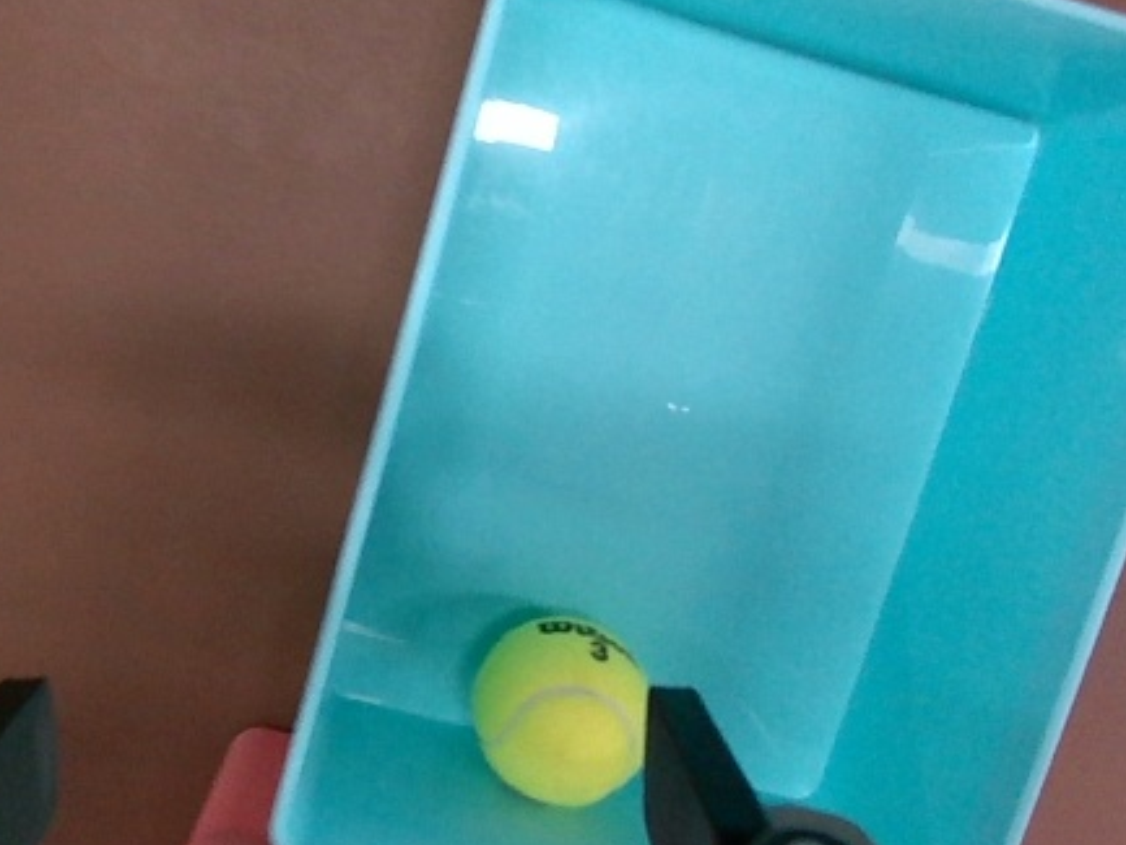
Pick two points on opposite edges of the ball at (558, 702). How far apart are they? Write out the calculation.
Real size ≈ 6.7 cm
Edges: (551, 803), (564, 619)
Apparent size = √((564 − 551)² + (803 − 619)²) = 184 px
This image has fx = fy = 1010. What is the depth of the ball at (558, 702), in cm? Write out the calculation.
Distance from the camera = focal length × real size ÷ apparent size = 1010 × 6.7 ÷ 184 = 36.8 cm
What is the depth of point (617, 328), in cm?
39.6
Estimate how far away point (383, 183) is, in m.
0.385
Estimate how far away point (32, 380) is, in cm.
38.8
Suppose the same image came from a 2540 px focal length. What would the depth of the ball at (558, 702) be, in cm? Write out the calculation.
Distance from the camera = focal length × real size ÷ apparent size = 2540 × 6.7 ÷ 184 = 92.5 cm
